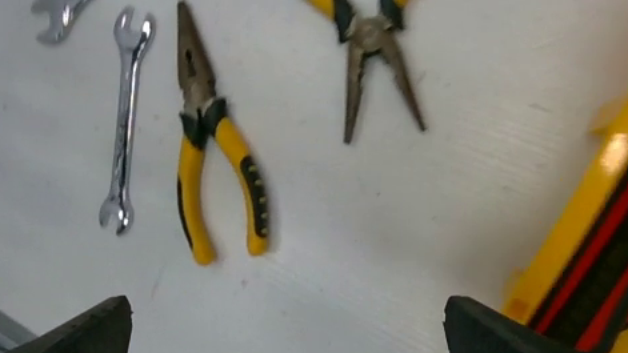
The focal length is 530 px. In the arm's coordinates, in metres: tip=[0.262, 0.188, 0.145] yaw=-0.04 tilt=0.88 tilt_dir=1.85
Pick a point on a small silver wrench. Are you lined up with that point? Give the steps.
Small silver wrench: pixel (132, 40)
Going straight down, the gripper lands at: (387, 262)
Offset right in the image ≈ -0.165 m
Offset up in the image ≈ 0.146 m
Image right, in the arm's axes = (cos(yaw), sin(yaw)) = (cos(-0.04), sin(-0.04)) = (0.999, -0.040)
Image up, in the arm's axes = (-sin(yaw), cos(yaw)) = (0.040, 0.999)
Move = offset right × image right + offset up × image up = -0.165 × (0.999, -0.040) + 0.146 × (0.040, 0.999) = (-0.159, 0.152) m
Target = tip + move = (0.262, 0.188) + (-0.159, 0.152) = (0.103, 0.340) m
Length of the move = √((-0.159)² + 0.152²) = 0.220 m
Lined up (within 0.02 m)? 0.220 ≥ 0.02, so no
